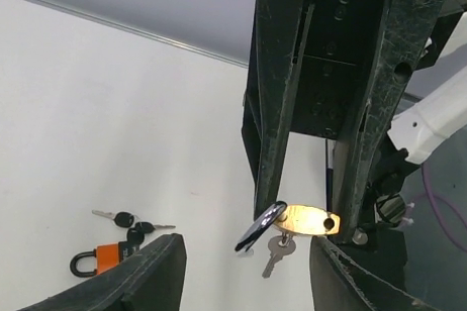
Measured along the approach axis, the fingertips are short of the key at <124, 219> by 8.7 inches.
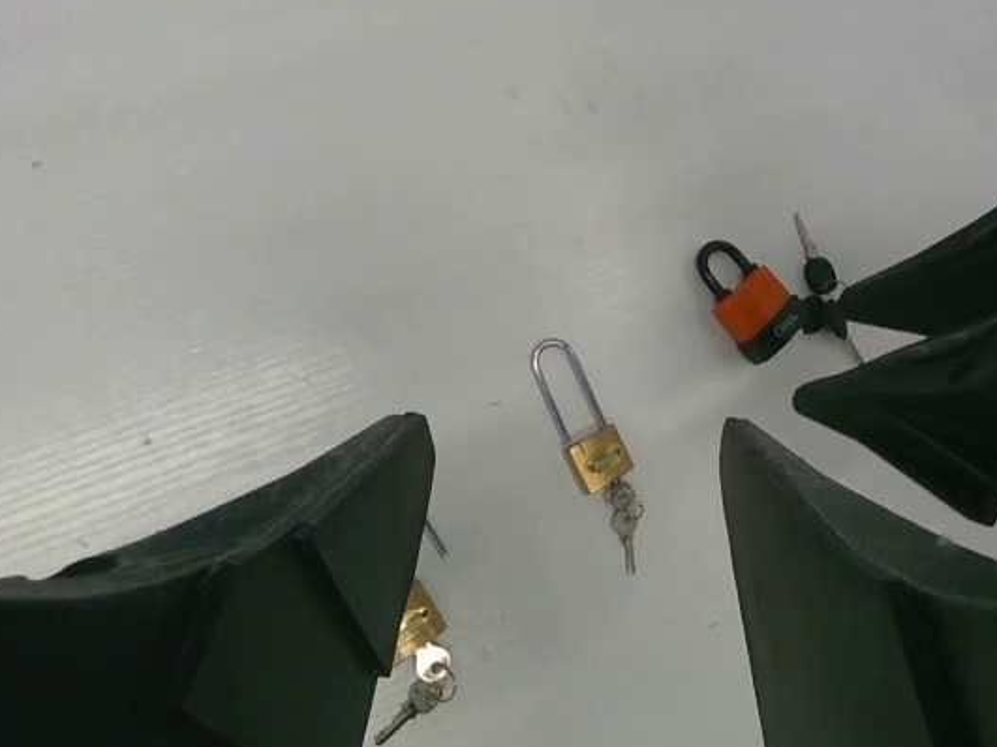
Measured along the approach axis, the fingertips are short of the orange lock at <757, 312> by 7.9 inches.
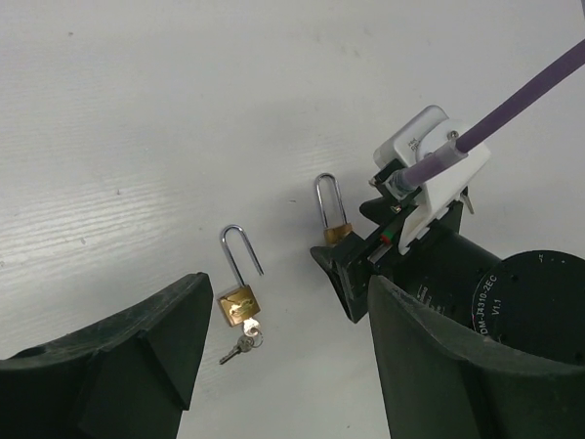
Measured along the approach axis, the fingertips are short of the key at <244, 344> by 2.3 inches.
